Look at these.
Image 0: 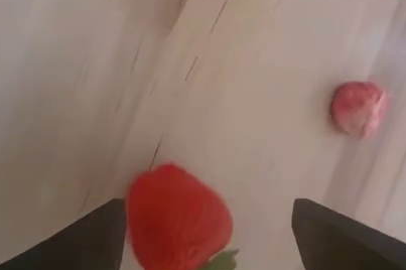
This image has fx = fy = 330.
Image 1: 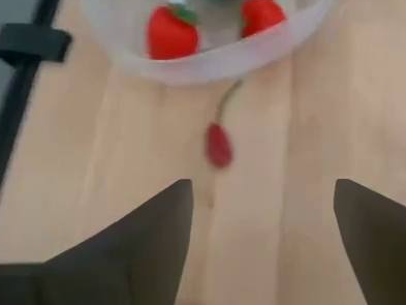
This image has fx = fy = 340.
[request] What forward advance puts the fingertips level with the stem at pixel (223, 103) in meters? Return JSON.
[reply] {"result_m": 0.14}
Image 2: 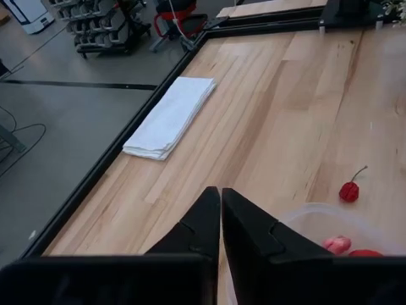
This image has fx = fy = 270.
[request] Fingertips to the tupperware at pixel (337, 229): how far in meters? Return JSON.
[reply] {"result_m": 0.29}
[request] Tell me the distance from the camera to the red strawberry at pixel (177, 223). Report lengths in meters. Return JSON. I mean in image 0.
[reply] {"result_m": 0.11}
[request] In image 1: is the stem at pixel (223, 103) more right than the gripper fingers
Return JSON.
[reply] {"result": false}
